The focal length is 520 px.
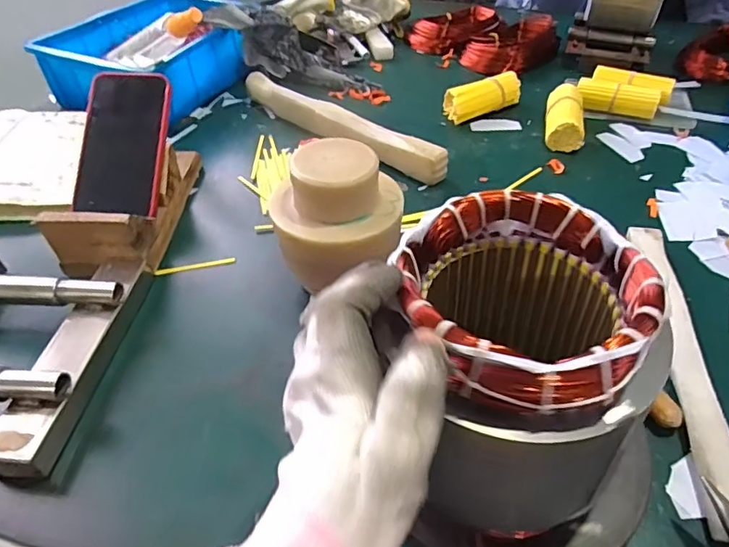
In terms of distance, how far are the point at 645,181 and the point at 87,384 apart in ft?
1.996

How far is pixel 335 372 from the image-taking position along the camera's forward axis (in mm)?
215

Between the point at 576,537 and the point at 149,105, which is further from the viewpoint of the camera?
the point at 149,105

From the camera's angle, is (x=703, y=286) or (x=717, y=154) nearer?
(x=703, y=286)

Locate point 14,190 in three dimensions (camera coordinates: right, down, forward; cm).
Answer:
(-36.4, -8.7, 57.7)

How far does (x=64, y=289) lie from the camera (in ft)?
1.461

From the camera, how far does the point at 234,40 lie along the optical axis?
31.17 inches

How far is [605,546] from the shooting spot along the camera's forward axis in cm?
30.9

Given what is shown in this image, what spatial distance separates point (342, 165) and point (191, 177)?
272 mm

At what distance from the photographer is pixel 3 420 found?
372mm

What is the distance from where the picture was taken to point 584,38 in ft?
2.717

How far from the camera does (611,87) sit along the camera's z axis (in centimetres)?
68.9

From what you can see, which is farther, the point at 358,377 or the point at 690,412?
the point at 690,412

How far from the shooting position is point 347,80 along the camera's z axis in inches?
31.16

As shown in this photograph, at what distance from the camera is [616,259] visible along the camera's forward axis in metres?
0.273

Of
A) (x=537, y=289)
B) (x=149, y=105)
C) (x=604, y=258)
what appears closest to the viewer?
(x=604, y=258)

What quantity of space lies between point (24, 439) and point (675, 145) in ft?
2.440

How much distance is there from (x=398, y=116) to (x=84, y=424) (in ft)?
1.769

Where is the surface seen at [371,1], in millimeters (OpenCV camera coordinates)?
(15, -486, 935)

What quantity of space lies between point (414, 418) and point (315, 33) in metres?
0.861

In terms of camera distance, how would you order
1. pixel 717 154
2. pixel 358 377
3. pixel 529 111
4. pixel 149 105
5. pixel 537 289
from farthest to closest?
pixel 529 111, pixel 717 154, pixel 149 105, pixel 537 289, pixel 358 377

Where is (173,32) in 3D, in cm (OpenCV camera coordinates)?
(-21.7, -27.6, 61.8)

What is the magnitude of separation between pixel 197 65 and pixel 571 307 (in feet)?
2.059
